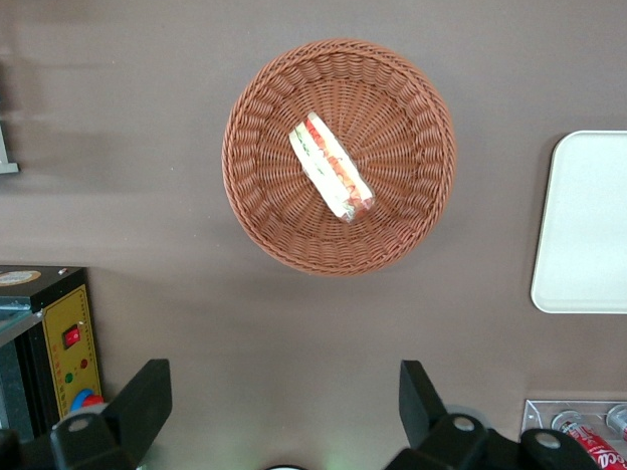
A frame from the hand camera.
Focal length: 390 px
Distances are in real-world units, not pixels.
Give an estimate of the distance between the spot at (151, 48) and the spot at (519, 141). Answer: Estimated: 0.514 meters.
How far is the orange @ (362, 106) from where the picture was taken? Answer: I can't find the orange in this picture.
From this vantage point, how far off is the basket @ (264, 196)? Answer: Roughly 0.549 meters from the viewpoint.
